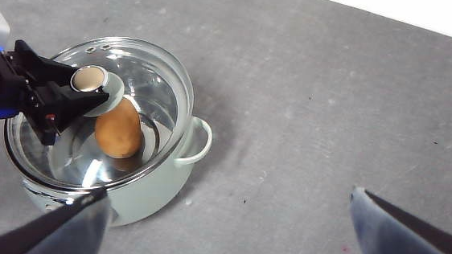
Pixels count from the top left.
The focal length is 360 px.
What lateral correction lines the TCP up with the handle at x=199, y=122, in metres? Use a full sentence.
Lining my fingers up with the handle at x=199, y=122 takes a sideways move of 0.044 m left.
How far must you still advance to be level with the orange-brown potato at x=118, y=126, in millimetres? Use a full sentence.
In the pointing direction, the distance still to close between the jaws and the orange-brown potato at x=118, y=126 is 347 mm.
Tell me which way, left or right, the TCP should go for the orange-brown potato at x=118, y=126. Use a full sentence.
Aligning the TCP with the orange-brown potato at x=118, y=126 requires a shift to the left.
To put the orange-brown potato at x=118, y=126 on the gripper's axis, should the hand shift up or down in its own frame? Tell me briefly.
Move the gripper down.
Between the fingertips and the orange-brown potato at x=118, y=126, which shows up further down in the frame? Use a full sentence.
The fingertips are further down in the frame.
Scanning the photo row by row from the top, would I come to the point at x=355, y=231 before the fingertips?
No.
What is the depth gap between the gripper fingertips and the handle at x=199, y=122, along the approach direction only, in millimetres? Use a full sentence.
Along where the gripper points, the separation between its tips and the handle at x=199, y=122 is 347 mm.
